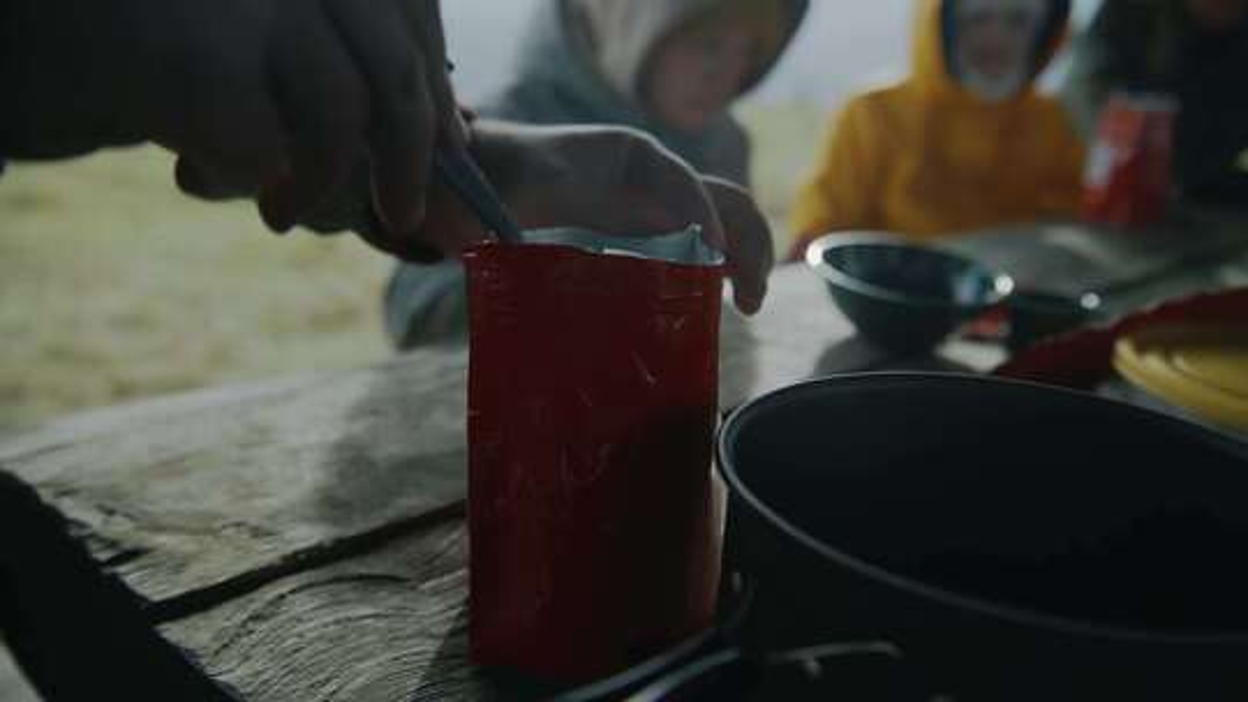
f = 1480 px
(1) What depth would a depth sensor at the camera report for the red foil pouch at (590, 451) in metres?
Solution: 0.58 m.
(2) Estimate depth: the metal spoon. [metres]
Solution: 0.64 m.
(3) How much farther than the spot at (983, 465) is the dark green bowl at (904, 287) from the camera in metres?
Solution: 0.46 m.
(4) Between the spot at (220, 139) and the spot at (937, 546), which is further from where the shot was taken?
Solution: The spot at (937, 546).
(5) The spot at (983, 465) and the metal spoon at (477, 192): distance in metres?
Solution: 0.25 m.
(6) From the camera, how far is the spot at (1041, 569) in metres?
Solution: 0.63 m.
